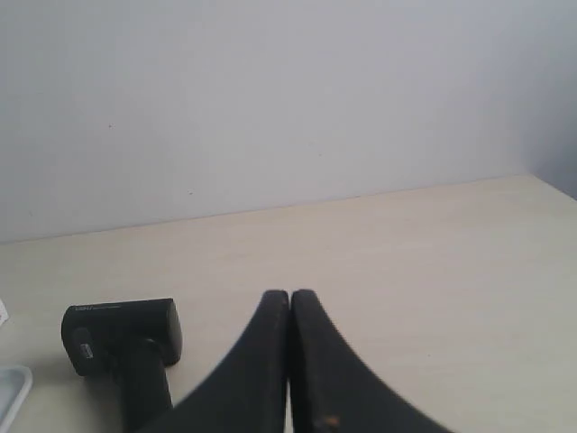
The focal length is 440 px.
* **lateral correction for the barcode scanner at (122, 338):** left
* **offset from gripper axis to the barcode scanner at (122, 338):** 141 mm to the left, 179 mm down
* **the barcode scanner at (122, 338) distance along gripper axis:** 224 mm
